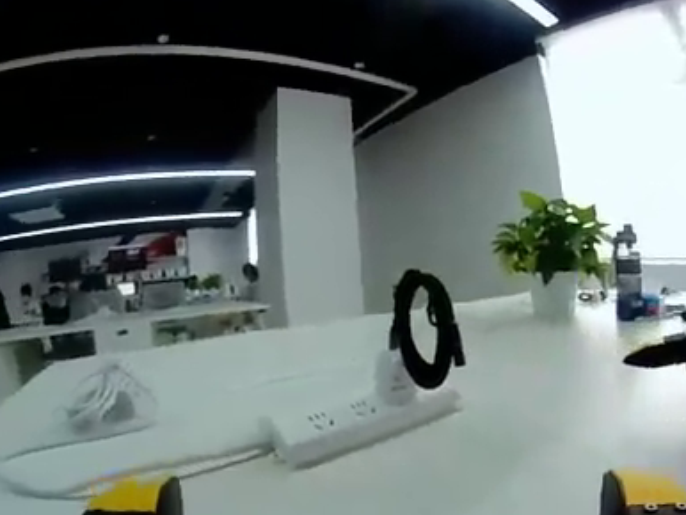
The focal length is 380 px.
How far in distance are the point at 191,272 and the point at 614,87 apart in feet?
17.110

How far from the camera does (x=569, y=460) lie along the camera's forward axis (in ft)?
0.736

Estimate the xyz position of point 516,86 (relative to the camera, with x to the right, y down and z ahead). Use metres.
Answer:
(1.271, -1.366, 2.468)

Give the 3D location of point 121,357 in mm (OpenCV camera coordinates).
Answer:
(-593, 240, 849)

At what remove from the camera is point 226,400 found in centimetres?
47.6

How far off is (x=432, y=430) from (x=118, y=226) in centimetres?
563.0

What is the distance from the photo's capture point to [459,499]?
0.208 metres

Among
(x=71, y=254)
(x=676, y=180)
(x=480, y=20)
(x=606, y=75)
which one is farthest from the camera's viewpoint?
(x=71, y=254)

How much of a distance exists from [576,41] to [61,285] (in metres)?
6.328

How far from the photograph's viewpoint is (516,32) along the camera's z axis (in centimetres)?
236.3

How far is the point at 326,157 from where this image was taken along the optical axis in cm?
312.1

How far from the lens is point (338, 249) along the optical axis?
3.128 meters

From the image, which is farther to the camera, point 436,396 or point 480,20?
point 480,20

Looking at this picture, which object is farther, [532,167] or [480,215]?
[480,215]

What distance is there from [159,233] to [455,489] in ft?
18.312

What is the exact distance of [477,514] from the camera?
0.187 m

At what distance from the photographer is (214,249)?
5.210m
